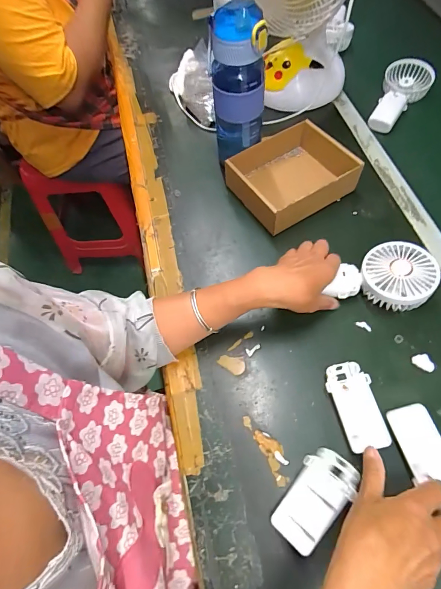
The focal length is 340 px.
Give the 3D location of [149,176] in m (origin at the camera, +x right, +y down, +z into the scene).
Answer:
(-0.122, -0.203, 0.587)

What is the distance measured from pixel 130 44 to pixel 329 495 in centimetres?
94.3

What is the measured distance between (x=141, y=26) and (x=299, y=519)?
44.40 inches

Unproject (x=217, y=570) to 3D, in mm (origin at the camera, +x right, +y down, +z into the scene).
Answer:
(-3, 272, 335)

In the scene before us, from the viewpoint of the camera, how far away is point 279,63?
624 millimetres

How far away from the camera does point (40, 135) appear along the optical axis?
2.621 ft

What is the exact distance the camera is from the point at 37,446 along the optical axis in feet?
0.723

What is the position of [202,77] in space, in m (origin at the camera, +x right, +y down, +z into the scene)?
(-0.034, -0.401, 0.628)

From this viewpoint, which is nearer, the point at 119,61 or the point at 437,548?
the point at 437,548

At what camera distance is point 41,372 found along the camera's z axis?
241 millimetres

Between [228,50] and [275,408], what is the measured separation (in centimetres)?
43.7

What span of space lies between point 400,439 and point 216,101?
49.2cm

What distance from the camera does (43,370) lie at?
24.3cm

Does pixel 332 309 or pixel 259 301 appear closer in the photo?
pixel 259 301

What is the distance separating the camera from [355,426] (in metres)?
0.376

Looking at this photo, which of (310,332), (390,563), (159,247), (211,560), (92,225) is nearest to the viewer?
(390,563)

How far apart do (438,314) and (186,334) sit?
0.327 meters

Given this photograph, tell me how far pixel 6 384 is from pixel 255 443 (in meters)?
0.267

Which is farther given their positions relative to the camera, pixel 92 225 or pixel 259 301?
pixel 92 225

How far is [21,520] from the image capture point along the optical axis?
192 millimetres

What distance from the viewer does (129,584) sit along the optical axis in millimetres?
251

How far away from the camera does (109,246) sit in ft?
4.037

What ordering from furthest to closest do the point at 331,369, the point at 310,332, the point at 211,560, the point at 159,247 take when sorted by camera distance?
the point at 159,247 → the point at 310,332 → the point at 331,369 → the point at 211,560
